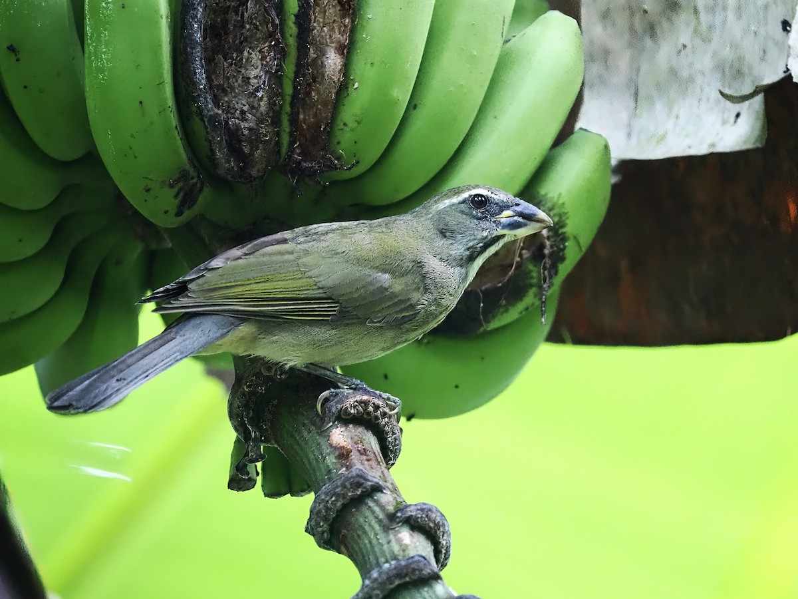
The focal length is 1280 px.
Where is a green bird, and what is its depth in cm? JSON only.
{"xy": [320, 293], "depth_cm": 48.2}
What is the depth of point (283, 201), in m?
0.507
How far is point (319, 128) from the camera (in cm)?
47.7
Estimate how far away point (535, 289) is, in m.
0.533
